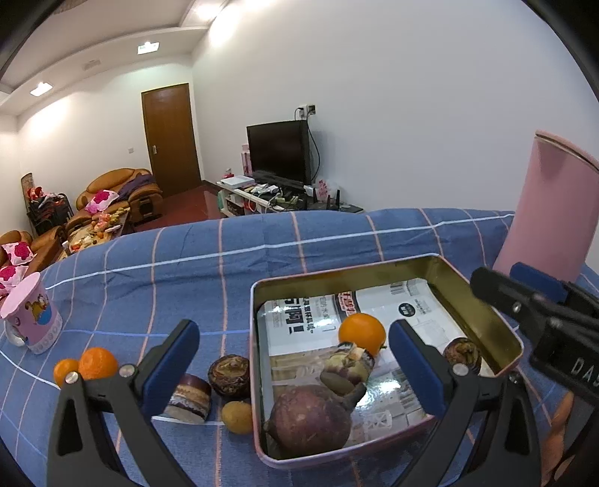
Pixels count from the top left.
In the comparison between the spot at (139, 171) and the spot at (452, 168), the closer to the camera is the spot at (452, 168).
In the comparison between the spot at (467, 206) and the spot at (459, 316), the closer to the camera is the spot at (459, 316).
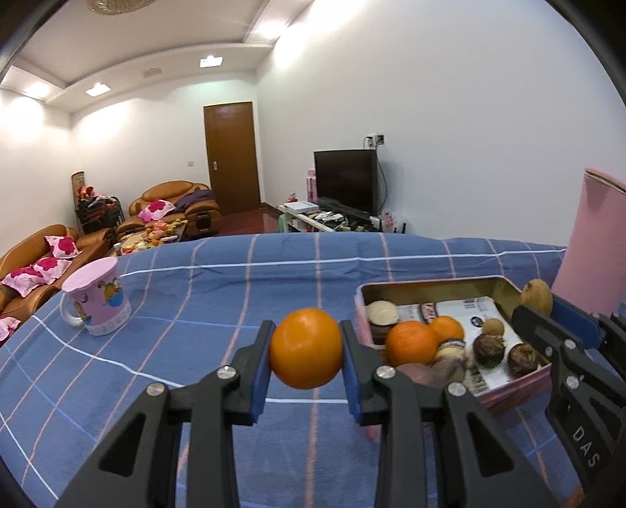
In the comparison between the spot at (353, 145) and the spot at (357, 442), the closer to the camera is the spot at (357, 442).
In the comparison between the spot at (385, 309) and the spot at (277, 229), the closer to the camera is the spot at (385, 309).
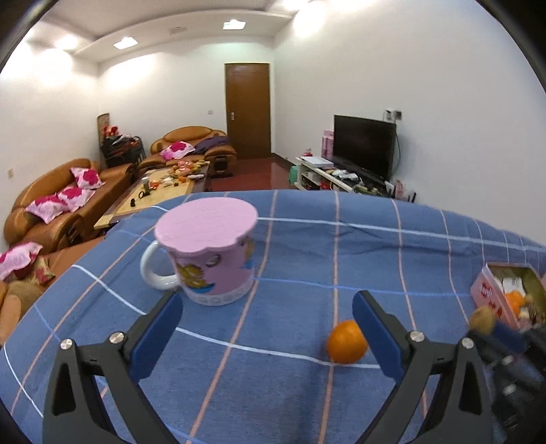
In the comparison between the spot at (188, 91) and the spot at (236, 287), the closer to the camera is the spot at (236, 287).
